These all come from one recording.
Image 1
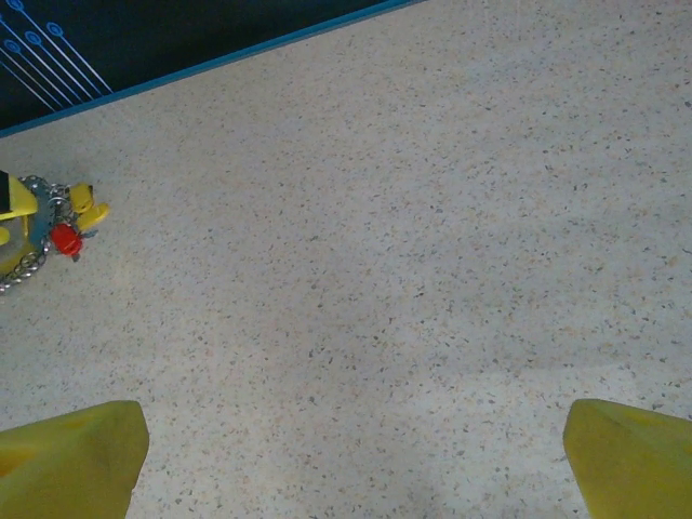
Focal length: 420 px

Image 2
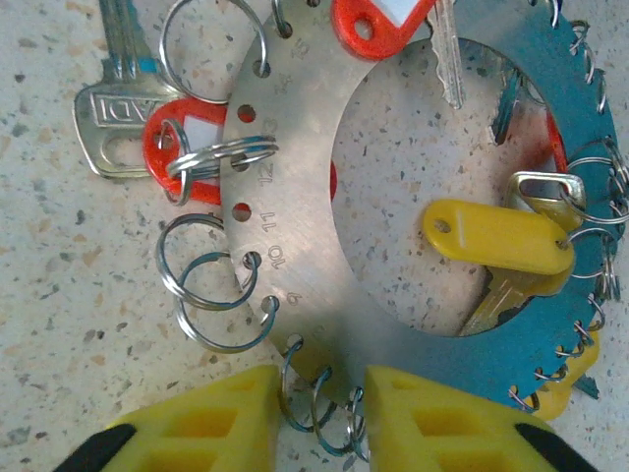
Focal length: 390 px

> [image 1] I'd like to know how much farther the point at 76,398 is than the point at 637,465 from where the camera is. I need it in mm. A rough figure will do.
273 millimeters
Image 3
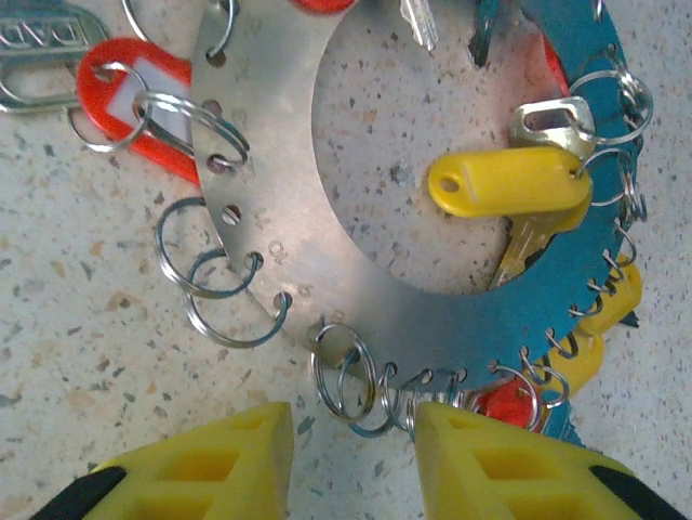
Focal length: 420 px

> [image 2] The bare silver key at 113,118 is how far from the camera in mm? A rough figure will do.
80 millimeters
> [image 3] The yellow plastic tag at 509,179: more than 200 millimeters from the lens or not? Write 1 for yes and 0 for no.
0
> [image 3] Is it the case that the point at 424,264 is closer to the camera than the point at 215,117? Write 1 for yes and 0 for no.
0
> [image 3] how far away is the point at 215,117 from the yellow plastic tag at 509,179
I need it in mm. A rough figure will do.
81 millimeters
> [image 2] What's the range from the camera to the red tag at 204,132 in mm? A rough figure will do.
89 millimeters
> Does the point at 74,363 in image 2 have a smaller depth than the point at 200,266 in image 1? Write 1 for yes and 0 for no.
1
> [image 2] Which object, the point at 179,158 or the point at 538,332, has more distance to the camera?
the point at 538,332
